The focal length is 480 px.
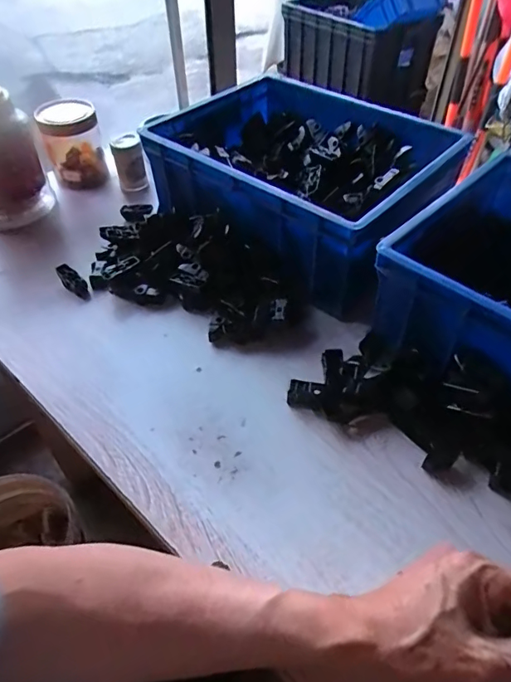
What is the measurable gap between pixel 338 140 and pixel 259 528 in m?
0.509

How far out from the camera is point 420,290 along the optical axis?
1.435 feet

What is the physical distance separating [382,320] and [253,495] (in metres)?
0.214

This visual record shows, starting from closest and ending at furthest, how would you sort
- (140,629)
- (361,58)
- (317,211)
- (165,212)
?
(140,629), (317,211), (165,212), (361,58)

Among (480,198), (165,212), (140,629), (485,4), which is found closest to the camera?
(140,629)

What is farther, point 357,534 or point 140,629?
point 357,534

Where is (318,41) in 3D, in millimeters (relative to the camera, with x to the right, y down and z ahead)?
(286, -1352, 2153)

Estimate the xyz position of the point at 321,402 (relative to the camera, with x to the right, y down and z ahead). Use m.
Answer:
(0.065, 0.061, 0.468)

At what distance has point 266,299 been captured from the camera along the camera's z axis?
53.6 cm

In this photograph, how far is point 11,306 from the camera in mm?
577

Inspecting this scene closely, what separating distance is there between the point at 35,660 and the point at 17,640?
0.019 m

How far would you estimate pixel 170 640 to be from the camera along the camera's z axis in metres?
0.295

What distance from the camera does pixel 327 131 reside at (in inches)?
26.85

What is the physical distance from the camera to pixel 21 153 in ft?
2.123

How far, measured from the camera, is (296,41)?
222.7 cm

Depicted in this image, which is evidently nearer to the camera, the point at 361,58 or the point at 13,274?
the point at 13,274

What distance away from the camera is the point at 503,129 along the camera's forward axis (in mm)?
1580

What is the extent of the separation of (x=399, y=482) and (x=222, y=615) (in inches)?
7.88

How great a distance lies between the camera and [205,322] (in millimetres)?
541

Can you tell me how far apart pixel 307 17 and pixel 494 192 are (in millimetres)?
1986

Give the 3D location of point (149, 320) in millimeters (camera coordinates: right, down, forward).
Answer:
(-125, -24, 565)

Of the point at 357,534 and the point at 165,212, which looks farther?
the point at 165,212

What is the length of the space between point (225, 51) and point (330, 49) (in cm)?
126.3
